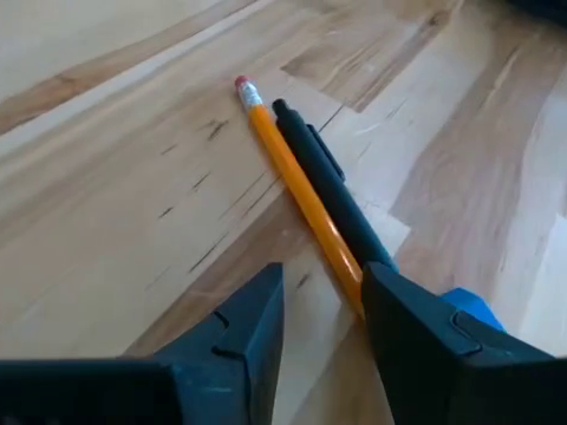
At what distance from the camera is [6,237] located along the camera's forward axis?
0.092 metres

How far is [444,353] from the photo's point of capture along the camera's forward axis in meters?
0.062

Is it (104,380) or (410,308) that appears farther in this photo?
(410,308)

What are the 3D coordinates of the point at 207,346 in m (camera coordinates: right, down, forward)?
(-0.012, 0.021, 0.061)

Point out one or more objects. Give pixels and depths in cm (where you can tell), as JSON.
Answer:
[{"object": "black pen", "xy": [324, 177], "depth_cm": 10.9}, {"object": "orange pencil", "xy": [292, 177]}, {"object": "small blue block", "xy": [473, 309]}]

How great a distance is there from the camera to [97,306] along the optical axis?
3.36 inches

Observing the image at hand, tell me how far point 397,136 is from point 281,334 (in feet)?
0.275

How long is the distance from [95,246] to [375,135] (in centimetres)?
9.5

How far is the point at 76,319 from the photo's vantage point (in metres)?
0.084

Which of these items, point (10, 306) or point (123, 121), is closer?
point (10, 306)

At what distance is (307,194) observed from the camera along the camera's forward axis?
10.6 centimetres

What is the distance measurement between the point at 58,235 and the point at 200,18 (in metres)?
0.106

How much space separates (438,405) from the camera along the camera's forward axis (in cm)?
6.4

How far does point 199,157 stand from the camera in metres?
0.113

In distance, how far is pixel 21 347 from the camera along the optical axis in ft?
0.265

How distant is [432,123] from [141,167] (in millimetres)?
106

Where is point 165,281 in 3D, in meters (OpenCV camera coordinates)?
(-0.027, 0.016, 0.091)

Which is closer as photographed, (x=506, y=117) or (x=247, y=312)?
(x=247, y=312)
